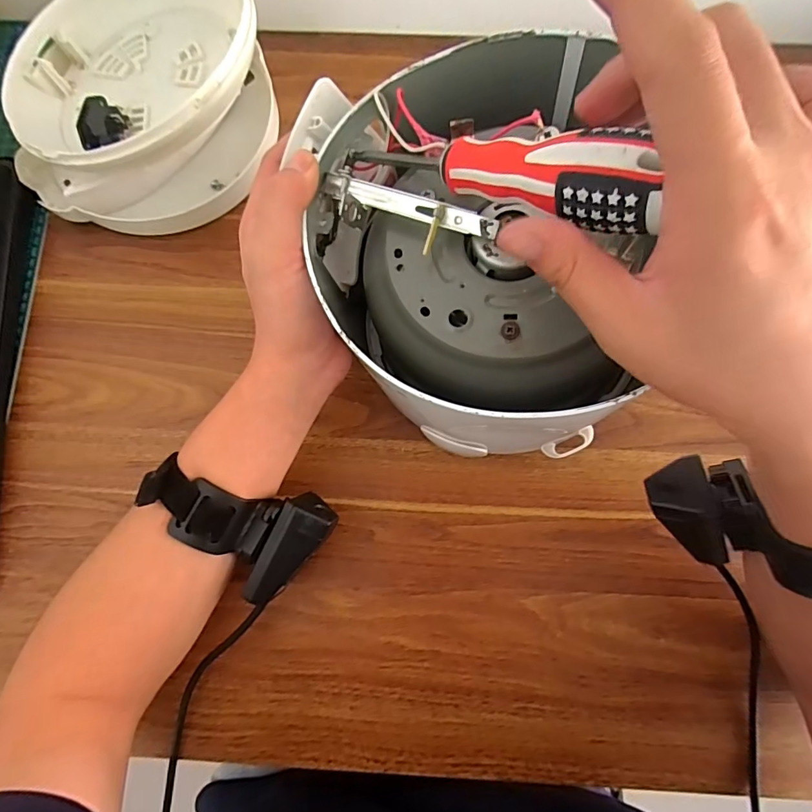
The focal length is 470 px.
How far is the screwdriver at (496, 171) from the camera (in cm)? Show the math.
Edge pixels: (348, 157), (662, 171)
Real span across the view ≈ 14.1 cm
Apparent span = √((662 − 348)² + (171 − 157)²) = 314 px
Distance = focal length × real span / apparent span = 470 × 14.1 / 314 = 21.1 cm
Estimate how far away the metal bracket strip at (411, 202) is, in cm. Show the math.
Edge pixels: (324, 181), (497, 232)
Real span across the view ≈ 9.6 cm
Apparent span = √((497 − 324)² + (232 − 181)²) = 180 px
Distance = focal length × real span / apparent span = 470 × 9.6 / 180 = 25.1 cm
